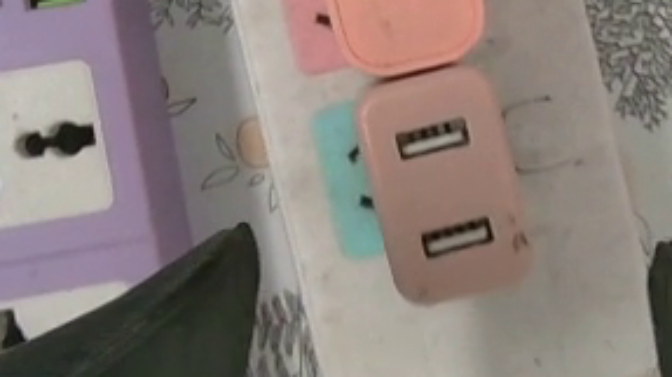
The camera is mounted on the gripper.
| the socket strip at (600, 249) depth (metres) | 0.212 |
| the end plug at (443, 183) width (metres) | 0.026 |
| length of the end plug at (443, 183) (metres) | 0.041 |
| depth of the end plug at (443, 183) (metres) | 0.168 |
